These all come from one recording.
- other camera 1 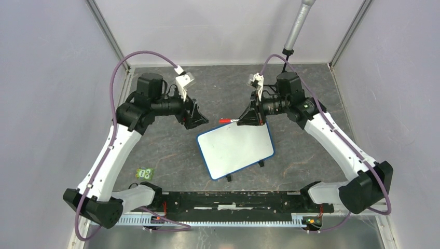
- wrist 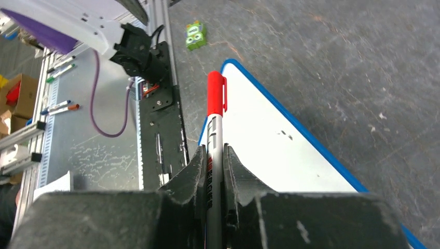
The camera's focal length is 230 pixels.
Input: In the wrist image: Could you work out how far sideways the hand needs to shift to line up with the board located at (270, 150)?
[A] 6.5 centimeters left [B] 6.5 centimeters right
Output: [B] 6.5 centimeters right
